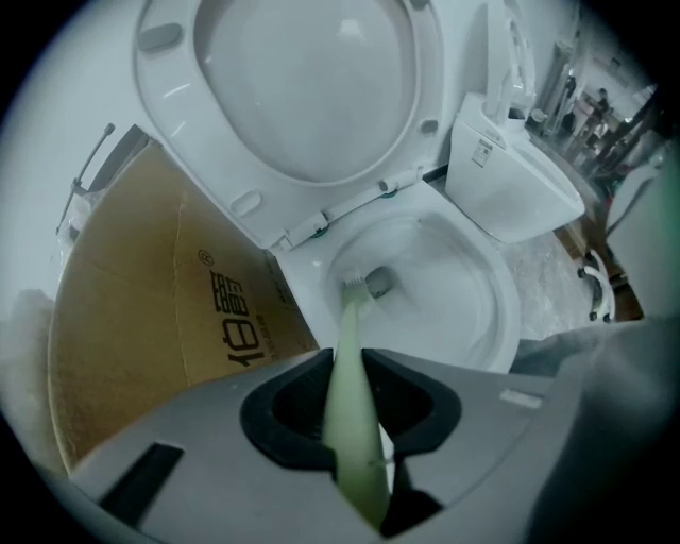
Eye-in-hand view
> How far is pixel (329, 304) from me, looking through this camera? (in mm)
Close to 256 mm.
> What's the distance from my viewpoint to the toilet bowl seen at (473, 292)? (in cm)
I'd say 27.1 cm.
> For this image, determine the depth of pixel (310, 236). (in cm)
Its depth is about 28.3 cm.
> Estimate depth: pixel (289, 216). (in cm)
Pixel (289, 216) sits about 22.4 cm away.
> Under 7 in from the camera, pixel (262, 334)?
no
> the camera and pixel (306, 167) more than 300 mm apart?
no
